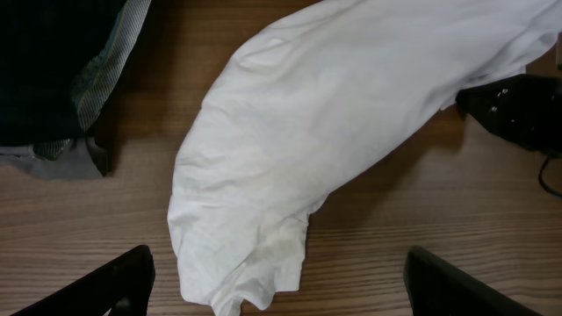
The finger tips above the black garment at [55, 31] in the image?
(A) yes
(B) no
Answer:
(B)
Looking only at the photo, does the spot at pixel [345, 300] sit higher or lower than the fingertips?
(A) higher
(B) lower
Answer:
(B)
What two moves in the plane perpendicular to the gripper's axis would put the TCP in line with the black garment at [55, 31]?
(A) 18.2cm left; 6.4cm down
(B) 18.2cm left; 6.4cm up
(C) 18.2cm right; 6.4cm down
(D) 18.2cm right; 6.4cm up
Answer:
(B)
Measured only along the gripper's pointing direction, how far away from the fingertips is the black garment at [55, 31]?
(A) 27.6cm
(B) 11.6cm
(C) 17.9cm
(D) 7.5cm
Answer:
(C)
